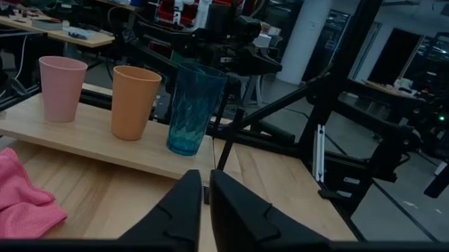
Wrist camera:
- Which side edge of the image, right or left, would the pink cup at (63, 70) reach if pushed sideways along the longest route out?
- Right
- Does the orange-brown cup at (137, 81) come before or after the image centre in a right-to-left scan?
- After
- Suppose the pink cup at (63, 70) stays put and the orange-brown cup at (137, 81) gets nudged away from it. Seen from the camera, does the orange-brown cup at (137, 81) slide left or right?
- Right
